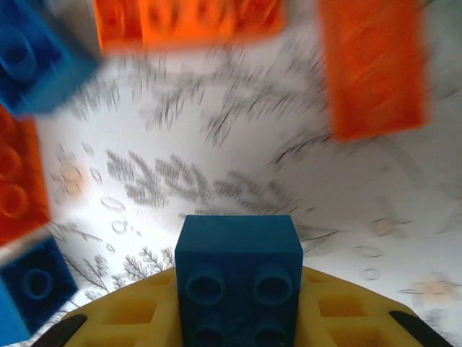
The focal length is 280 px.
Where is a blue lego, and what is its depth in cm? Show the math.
Location: (240, 262)
Endpoints: (177, 281), (300, 281)
Size in pixels = 300 − 177 = 123 px
Physical size ≈ 3.1 cm
Distance = focal length × physical size / size in pixels = 280 × 3.1 / 123 = 7.1 cm
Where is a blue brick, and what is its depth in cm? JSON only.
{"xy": [45, 63], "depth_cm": 9.7}
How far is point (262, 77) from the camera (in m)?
0.113
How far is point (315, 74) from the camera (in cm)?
11.2
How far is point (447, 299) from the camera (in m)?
0.126
